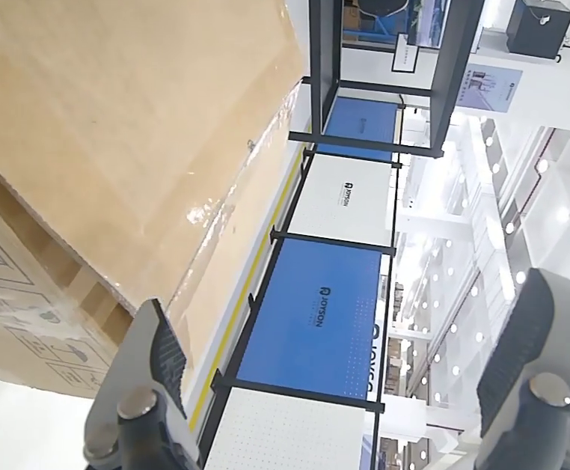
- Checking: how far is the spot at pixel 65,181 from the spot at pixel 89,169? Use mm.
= 12
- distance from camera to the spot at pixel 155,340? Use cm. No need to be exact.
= 11
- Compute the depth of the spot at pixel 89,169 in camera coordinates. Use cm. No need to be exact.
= 16
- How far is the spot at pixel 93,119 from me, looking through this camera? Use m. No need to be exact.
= 0.16
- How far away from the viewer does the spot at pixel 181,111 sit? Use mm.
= 207
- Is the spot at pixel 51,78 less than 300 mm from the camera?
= Yes.
